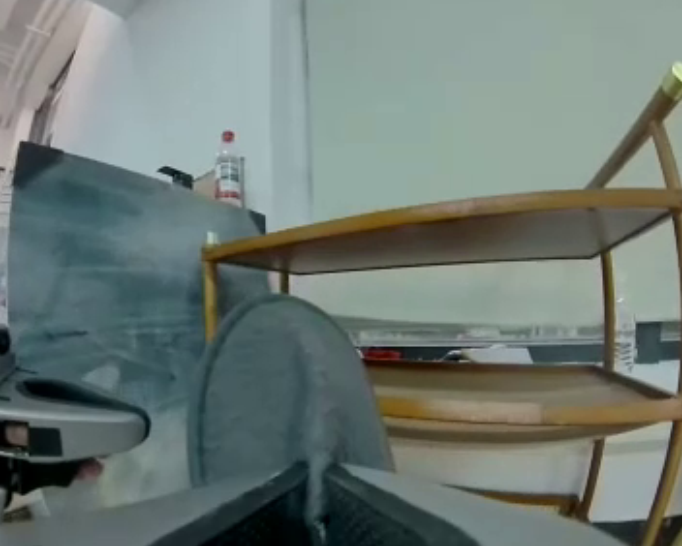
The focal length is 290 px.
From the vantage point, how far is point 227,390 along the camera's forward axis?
0.120m

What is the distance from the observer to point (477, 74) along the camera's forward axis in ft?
2.486

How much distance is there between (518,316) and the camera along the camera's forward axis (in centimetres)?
66.7

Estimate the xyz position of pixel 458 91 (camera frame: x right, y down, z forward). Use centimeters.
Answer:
(33.9, -52.9, 77.6)

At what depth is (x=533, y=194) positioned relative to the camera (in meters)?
0.280

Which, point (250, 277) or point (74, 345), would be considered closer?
point (74, 345)

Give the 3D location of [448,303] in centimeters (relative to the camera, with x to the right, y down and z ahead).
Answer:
(27.7, 7.3, 73.1)

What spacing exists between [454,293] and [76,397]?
0.754 m

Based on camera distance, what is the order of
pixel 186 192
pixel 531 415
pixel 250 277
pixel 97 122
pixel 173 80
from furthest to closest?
pixel 97 122
pixel 173 80
pixel 250 277
pixel 186 192
pixel 531 415

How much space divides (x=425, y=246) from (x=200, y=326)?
0.403 metres

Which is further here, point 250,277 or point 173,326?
point 250,277

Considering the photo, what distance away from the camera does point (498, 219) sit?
1.023 ft

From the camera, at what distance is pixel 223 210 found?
1.875ft

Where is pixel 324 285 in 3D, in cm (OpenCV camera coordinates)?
(-4.8, 3.6, 86.3)

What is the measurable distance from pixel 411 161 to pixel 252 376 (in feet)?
2.656

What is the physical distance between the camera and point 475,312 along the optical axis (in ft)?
2.315

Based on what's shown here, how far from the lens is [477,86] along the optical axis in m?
0.756

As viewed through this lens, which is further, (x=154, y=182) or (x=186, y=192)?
(x=186, y=192)

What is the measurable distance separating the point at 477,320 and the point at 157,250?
714mm

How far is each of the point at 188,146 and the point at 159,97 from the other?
0.435 meters

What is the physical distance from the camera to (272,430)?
11.0 cm

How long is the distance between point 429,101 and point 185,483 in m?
1.091

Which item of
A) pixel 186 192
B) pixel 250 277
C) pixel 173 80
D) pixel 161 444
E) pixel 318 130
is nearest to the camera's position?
pixel 161 444
